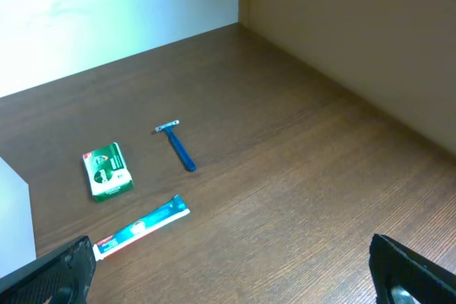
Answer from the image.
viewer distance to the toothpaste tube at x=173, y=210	38 cm
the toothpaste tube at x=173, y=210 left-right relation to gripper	left
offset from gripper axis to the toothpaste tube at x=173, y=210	left: 7 cm; down: 16 cm
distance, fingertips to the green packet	35 cm
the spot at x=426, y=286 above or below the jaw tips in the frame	below
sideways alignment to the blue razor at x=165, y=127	left: 11 cm
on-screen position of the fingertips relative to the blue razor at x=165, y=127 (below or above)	below
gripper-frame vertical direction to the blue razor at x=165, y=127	down
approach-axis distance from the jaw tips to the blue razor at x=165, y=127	40 cm
